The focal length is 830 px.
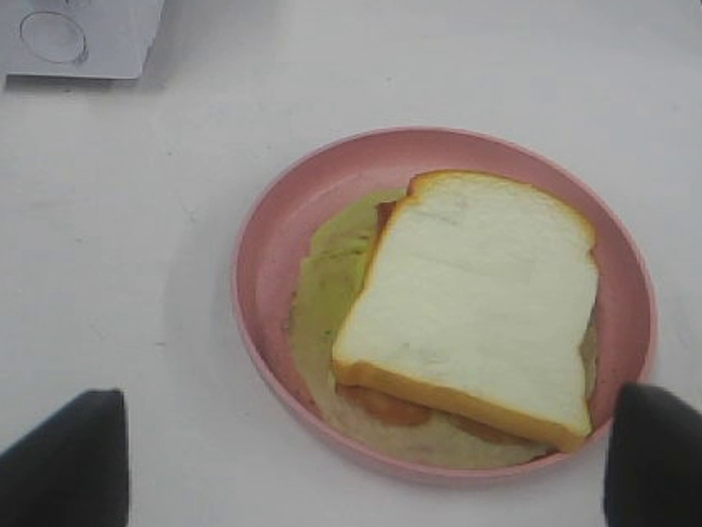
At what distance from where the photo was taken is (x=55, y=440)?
0.10 m

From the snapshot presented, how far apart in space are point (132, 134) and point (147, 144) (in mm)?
13

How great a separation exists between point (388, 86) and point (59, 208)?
21.8 centimetres

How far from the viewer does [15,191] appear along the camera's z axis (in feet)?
1.54

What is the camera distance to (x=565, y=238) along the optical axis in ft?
1.32

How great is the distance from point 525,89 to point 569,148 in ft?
0.19

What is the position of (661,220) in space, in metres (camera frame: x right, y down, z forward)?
(0.181, -0.025, 0.485)

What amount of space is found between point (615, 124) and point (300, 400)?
0.29 m

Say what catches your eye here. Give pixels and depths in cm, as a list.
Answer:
- pink plate [273, 236]: 44.1 cm
- sandwich [477, 305]: 37.5 cm

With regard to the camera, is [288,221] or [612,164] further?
[612,164]

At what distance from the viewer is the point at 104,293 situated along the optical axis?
43.2 cm

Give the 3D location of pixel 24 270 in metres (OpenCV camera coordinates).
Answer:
(-0.169, 0.003, 0.439)

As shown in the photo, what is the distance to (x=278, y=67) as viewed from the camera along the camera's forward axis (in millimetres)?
548

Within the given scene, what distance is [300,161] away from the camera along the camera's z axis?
453 millimetres

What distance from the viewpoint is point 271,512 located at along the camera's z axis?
1.204ft

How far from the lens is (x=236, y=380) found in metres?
0.41

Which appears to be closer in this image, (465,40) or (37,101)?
(37,101)

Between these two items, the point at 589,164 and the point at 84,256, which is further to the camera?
the point at 589,164
